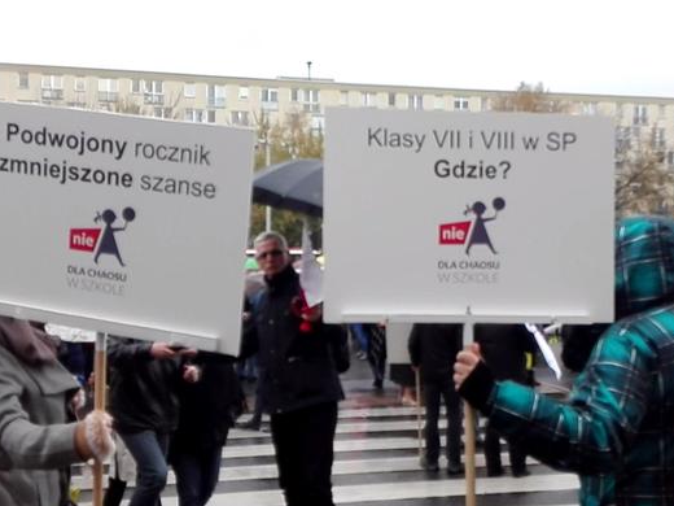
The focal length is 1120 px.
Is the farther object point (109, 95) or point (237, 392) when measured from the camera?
point (109, 95)

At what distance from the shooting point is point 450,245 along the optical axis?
3.38 metres

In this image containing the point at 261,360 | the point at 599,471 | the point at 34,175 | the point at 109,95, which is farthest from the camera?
the point at 109,95

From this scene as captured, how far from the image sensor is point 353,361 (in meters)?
19.8

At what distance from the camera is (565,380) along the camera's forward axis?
15.2 m

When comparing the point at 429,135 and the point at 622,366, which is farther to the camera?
the point at 429,135

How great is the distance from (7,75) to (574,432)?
7962cm

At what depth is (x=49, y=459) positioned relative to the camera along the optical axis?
302 centimetres

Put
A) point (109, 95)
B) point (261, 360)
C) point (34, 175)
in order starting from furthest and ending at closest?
1. point (109, 95)
2. point (261, 360)
3. point (34, 175)

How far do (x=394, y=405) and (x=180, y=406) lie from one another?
7374mm

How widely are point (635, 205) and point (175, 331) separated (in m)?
48.6

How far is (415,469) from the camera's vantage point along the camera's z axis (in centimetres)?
944

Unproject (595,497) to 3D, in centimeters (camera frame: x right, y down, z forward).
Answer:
(66, 62, 282)

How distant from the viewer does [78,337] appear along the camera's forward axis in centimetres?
675

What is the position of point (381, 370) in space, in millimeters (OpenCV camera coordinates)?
(614, 1611, 15298)

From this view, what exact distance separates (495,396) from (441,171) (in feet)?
3.03

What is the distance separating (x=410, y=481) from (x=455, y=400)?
0.75m

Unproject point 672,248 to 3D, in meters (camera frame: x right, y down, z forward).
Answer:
(0.85, -0.01, 2.81)

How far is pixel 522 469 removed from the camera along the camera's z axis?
29.6ft

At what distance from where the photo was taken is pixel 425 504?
807 centimetres

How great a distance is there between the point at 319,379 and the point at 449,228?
2.63 m

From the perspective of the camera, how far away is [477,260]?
3.39 metres

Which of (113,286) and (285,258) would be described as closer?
(113,286)
